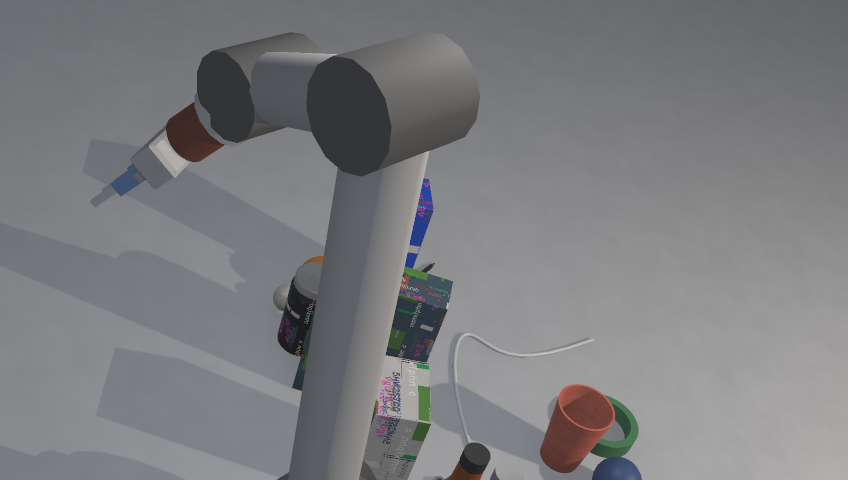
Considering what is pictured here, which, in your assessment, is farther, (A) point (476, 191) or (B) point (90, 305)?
(A) point (476, 191)

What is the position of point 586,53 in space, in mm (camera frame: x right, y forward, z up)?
(376, 2448, 432)

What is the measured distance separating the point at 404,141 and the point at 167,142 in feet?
1.455

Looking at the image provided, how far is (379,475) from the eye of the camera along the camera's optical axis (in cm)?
129.5

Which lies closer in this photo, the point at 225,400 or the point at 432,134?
the point at 432,134

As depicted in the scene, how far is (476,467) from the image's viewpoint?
1.125 metres

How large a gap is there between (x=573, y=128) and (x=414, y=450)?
1.075m

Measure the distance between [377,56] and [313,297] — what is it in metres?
0.626

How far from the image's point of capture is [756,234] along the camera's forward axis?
205.6 cm

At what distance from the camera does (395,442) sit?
4.120 ft

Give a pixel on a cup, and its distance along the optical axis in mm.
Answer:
(571, 437), 1400 mm

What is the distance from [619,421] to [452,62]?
842 mm

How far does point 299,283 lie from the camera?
1.413 meters

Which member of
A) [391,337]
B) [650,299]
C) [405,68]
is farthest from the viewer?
[650,299]

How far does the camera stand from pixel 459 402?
4.908ft

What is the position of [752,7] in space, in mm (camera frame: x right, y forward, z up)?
(914, 2942, 647)

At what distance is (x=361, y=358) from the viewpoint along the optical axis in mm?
998

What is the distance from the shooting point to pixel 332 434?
1.051 meters
